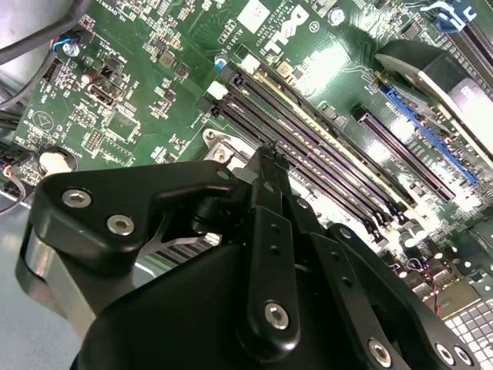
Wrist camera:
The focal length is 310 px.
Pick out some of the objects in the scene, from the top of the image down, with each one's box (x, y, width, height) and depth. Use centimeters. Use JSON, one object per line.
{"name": "black cable", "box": [0, 0, 91, 65], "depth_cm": 13.5}
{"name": "green motherboard", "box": [15, 0, 476, 244], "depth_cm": 17.6}
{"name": "blue connector", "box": [420, 0, 57, 33], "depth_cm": 14.4}
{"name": "black cable", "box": [0, 49, 56, 61], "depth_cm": 14.0}
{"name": "black memory slot", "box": [230, 72, 169, 140], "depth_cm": 19.4}
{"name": "blue connector", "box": [381, 86, 98, 99], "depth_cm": 16.2}
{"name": "black memory slot", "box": [230, 94, 159, 128], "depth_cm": 17.2}
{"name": "black memory slot", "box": [198, 98, 186, 145], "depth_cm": 18.0}
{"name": "black memory slot", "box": [352, 105, 103, 97], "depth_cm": 17.2}
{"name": "black cable", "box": [0, 168, 27, 49], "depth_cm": 19.1}

